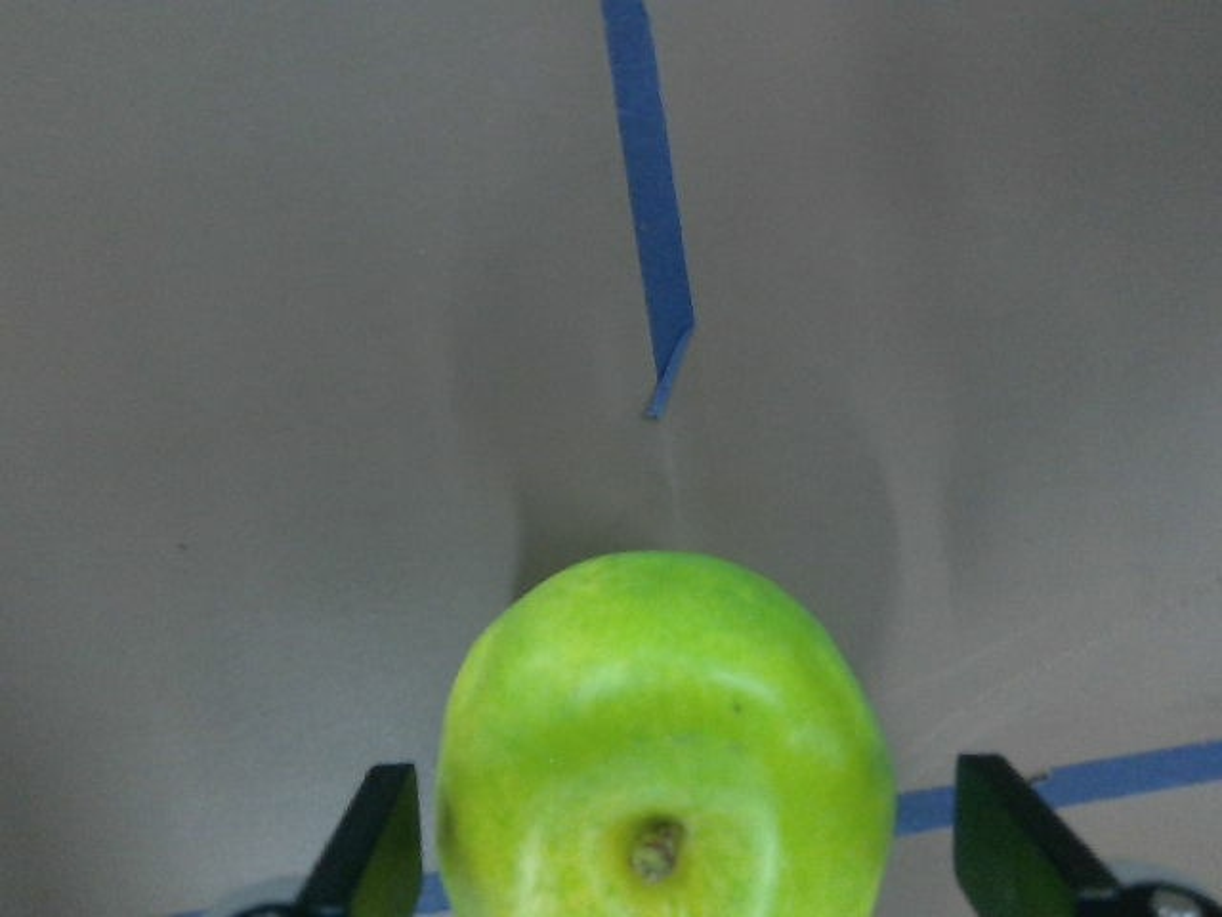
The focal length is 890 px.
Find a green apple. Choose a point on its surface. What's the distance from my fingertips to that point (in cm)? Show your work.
Where the fingertips would meet: pixel (680, 778), depth ~ 16.0 cm
Green apple: pixel (671, 746), depth ~ 13.8 cm
Forward = object depth - fingertip depth = 13.8 - 16.0 = -2.2 cm
Right of the fingertips ~ -0.3 cm
Down from the fingertips ~ -1.3 cm
Distance = sqrt(forward**2 + right**2 + down**2) = sqrt((-2.2)**2 + (-0.3)**2 + (-1.3)**2) = 2.6 cm
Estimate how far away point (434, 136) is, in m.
0.186
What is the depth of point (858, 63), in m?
0.186
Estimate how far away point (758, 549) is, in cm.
19.4
